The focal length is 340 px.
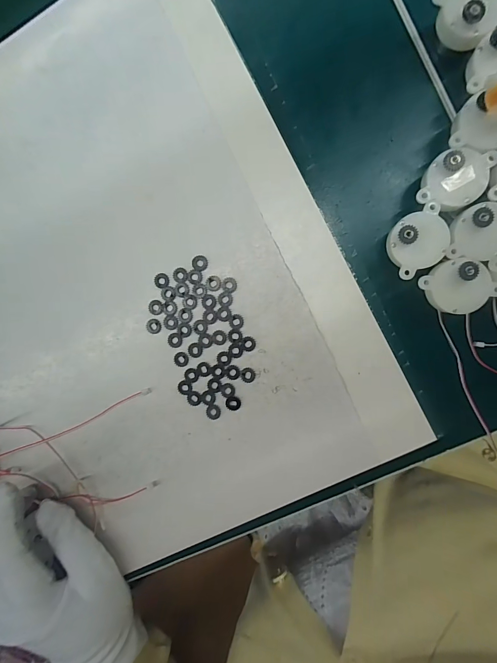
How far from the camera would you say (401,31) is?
0.213 metres

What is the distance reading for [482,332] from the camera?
21.9 cm

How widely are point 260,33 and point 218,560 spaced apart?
0.471m

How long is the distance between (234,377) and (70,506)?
5.98 inches

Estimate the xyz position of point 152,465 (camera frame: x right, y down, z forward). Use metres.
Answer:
(-0.070, 0.098, 0.251)

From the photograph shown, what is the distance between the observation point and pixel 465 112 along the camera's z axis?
0.626 feet

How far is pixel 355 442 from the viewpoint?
0.779ft

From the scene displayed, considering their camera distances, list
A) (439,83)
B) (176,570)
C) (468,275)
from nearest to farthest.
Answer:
(468,275)
(439,83)
(176,570)

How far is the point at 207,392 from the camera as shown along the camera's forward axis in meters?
0.245

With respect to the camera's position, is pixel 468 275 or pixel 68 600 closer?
pixel 468 275

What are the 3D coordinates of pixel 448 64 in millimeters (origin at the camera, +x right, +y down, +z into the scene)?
(123, -165, 212)

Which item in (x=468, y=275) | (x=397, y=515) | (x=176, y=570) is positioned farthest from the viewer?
(x=176, y=570)

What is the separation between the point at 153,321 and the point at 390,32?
0.786 feet

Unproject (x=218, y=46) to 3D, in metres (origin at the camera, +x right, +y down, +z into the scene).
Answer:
(-0.020, -0.187, 0.225)

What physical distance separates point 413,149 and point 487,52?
5.4cm

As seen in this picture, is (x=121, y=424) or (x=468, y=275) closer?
(x=468, y=275)

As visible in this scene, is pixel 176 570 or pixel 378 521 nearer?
pixel 378 521

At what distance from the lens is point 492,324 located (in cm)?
21.8

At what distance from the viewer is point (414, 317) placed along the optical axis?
226mm

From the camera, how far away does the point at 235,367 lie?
242mm

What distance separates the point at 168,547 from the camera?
0.855ft

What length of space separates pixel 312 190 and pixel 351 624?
0.267 meters

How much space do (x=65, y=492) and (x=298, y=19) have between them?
0.369 metres
